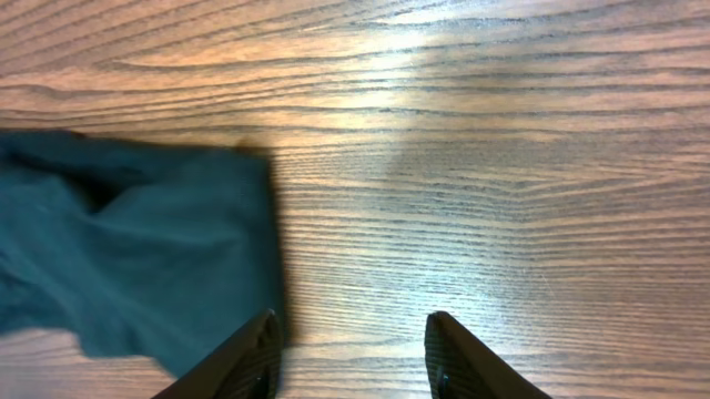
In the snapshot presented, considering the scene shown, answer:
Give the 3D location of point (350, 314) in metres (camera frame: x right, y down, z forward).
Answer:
(-0.001, 0.067, 0.207)

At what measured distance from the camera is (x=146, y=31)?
179mm

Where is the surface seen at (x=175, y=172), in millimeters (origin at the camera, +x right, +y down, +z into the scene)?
(-97, -14, 199)

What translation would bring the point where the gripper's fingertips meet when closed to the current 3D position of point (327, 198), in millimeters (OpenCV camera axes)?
(-12, -34, 90)

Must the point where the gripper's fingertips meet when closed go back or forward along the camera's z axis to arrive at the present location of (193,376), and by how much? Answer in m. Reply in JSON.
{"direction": "back", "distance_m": 0.035}

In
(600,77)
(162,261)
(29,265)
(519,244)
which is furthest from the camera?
(29,265)

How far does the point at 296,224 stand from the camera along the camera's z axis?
0.195 meters

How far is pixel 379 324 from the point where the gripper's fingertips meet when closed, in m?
0.116

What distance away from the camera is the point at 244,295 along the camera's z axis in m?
0.212

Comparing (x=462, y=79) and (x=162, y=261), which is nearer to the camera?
(x=462, y=79)

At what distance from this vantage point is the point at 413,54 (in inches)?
5.97

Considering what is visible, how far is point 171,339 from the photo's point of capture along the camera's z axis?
0.797ft

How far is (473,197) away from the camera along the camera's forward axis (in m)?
0.165

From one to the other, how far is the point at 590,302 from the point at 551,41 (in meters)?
0.119

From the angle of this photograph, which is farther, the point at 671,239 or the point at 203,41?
the point at 203,41

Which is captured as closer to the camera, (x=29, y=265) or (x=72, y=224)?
(x=72, y=224)

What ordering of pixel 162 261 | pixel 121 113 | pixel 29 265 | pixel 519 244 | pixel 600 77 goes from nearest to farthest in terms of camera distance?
pixel 600 77 < pixel 519 244 < pixel 121 113 < pixel 162 261 < pixel 29 265

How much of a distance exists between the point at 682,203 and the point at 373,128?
131mm

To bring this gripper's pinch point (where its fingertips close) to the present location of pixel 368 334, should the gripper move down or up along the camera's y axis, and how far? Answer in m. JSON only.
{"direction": "down", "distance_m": 0.044}

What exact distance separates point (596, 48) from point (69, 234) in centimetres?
30.9

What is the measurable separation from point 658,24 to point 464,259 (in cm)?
11.8

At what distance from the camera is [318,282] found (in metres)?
0.205

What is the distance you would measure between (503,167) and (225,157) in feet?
0.446

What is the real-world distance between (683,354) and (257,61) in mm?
240

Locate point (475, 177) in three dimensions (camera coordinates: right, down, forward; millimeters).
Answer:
(56, -9, 162)

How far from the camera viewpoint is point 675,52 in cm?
12.9

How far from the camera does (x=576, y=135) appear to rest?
146 mm
